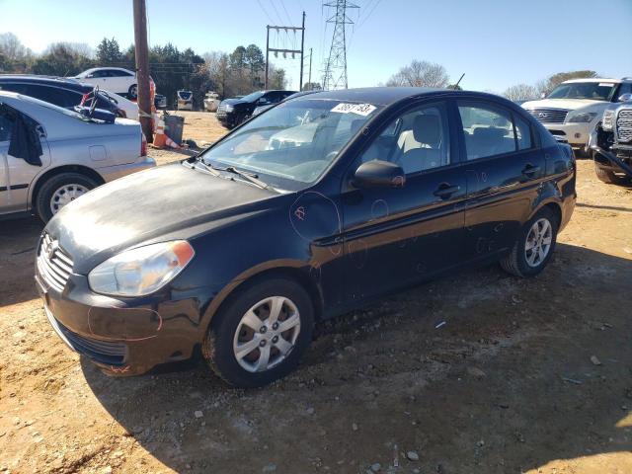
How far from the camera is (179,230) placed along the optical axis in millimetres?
2684

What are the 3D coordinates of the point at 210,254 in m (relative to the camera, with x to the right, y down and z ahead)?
(-0.57, 0.09, 2.61)

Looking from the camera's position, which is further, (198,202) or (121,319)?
(198,202)

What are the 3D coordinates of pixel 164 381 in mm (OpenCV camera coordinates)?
(-952, 909, 3035)

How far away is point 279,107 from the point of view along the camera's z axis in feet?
13.9

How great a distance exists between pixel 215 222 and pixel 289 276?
0.55 m

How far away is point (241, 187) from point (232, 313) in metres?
0.90

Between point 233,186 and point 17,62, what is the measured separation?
5690 cm

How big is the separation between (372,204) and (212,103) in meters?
38.9

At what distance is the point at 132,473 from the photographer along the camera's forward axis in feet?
7.72

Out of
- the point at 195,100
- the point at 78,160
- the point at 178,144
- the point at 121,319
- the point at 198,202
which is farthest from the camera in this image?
the point at 195,100

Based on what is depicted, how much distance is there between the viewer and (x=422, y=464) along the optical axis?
244cm

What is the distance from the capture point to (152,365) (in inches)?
103

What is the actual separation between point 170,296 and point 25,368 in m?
1.39

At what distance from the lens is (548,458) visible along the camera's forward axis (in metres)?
2.51

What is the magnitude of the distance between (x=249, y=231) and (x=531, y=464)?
192 centimetres

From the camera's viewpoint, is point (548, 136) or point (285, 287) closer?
point (285, 287)

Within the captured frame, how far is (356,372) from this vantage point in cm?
317

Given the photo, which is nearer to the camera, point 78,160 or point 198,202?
point 198,202

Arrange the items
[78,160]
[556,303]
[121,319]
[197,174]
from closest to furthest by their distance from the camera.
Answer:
1. [121,319]
2. [197,174]
3. [556,303]
4. [78,160]

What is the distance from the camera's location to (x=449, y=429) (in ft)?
8.83

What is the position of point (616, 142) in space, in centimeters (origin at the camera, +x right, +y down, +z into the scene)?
(534, -168, 859)

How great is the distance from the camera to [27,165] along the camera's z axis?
17.5 feet
